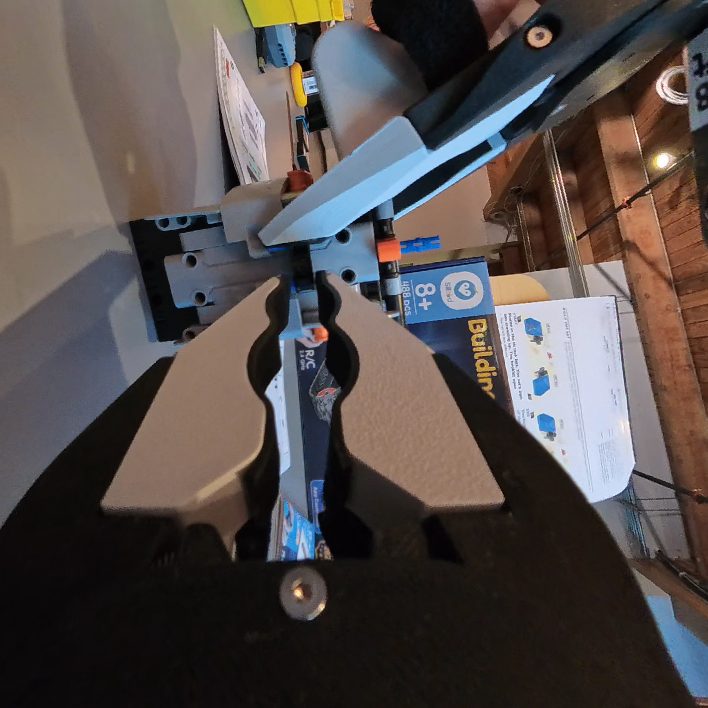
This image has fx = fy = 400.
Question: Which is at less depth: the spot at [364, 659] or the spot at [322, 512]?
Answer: the spot at [364, 659]

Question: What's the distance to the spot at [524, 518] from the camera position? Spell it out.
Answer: seven centimetres

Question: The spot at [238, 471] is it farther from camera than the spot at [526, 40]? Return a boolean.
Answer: false

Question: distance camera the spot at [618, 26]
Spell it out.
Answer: eleven centimetres

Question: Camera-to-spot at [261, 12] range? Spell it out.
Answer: thirty-nine centimetres

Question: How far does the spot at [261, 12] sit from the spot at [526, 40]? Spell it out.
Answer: forty-three centimetres

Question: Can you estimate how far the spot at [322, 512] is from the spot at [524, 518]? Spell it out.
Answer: forty centimetres

